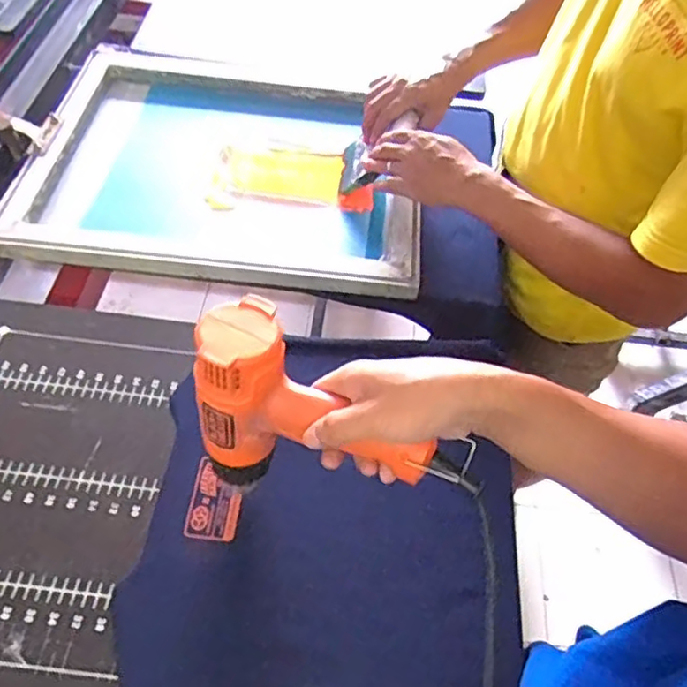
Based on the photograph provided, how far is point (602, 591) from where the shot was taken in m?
1.409

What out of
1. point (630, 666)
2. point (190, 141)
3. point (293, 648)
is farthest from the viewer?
point (190, 141)

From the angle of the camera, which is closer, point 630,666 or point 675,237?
point 630,666

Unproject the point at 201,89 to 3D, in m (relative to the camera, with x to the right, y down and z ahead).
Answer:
(-0.228, -0.408, 1.013)

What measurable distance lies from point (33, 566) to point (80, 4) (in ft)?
3.391

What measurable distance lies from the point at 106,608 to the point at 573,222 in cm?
58.8

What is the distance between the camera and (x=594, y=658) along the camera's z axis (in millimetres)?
417

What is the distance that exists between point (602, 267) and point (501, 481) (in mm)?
240

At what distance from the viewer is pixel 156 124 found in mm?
963

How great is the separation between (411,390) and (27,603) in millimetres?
392

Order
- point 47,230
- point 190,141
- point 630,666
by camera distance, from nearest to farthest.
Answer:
point 630,666 < point 47,230 < point 190,141

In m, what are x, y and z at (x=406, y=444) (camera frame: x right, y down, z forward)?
(0.043, 0.068, 0.427)

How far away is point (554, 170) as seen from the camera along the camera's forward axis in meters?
0.737

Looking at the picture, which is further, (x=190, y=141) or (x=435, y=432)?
(x=190, y=141)

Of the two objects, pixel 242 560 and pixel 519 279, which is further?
pixel 519 279

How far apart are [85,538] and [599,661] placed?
1.428ft

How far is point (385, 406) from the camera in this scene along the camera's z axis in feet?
1.355

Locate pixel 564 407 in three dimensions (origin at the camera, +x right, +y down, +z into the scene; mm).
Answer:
(144, 42, 413)

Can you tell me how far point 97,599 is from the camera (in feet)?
1.811

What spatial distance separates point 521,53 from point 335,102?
290 mm

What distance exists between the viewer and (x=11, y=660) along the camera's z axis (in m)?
0.519

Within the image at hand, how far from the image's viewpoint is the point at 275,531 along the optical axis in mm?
599

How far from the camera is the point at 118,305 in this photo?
1911 millimetres
